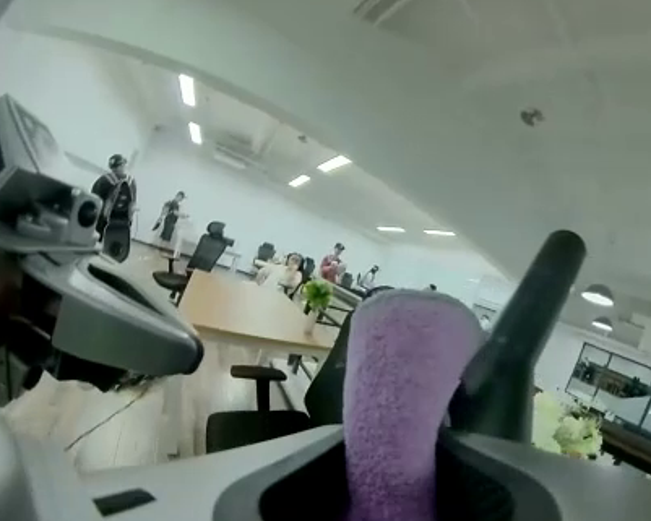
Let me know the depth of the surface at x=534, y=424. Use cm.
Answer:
24.1 cm
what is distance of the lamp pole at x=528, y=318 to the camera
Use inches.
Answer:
4.9 in
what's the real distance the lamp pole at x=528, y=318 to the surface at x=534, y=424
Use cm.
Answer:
32.0 cm
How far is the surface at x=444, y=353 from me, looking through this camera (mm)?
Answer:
79 mm
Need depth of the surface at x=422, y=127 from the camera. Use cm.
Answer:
220.1 cm
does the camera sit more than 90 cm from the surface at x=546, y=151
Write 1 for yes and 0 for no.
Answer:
1
